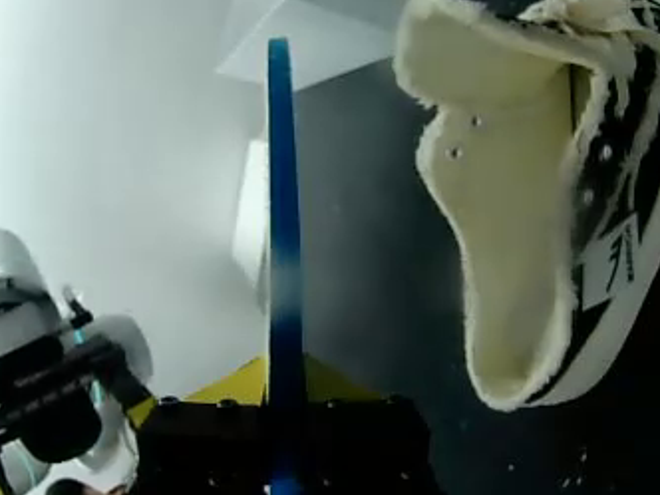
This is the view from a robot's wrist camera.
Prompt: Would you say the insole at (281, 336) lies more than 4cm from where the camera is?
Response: Yes

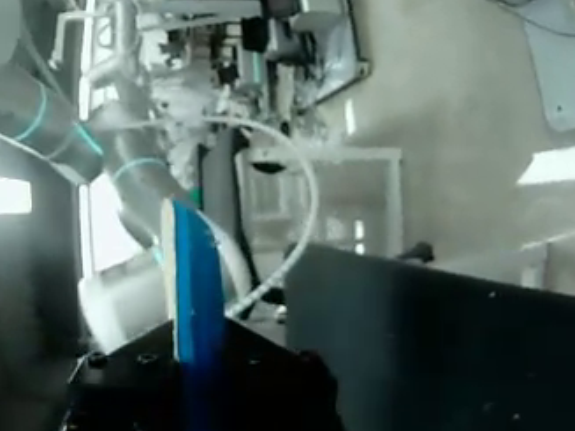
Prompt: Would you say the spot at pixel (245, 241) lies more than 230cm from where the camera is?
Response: No

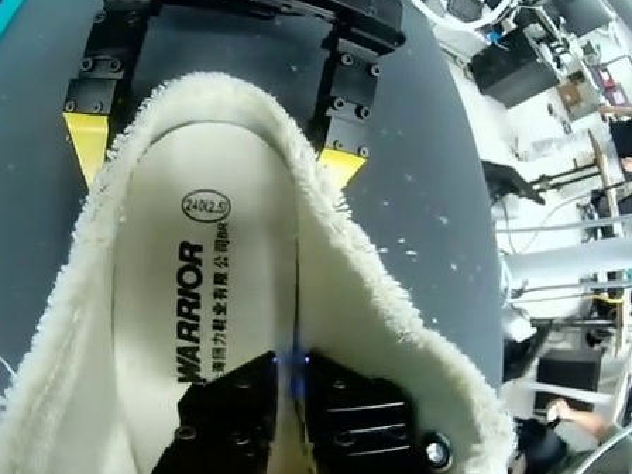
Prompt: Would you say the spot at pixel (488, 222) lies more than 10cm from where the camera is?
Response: Yes

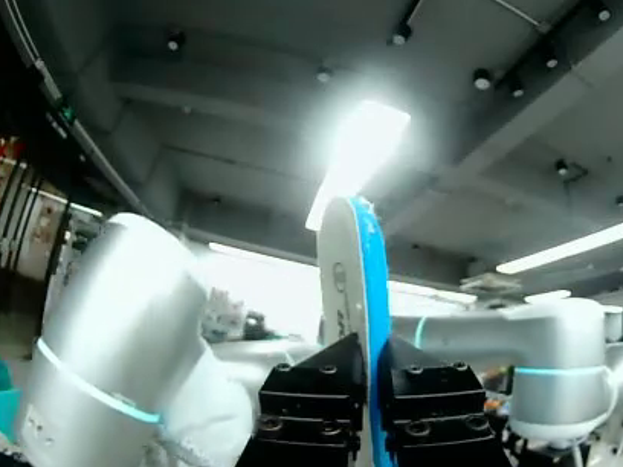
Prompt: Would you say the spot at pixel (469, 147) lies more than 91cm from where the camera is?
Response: Yes

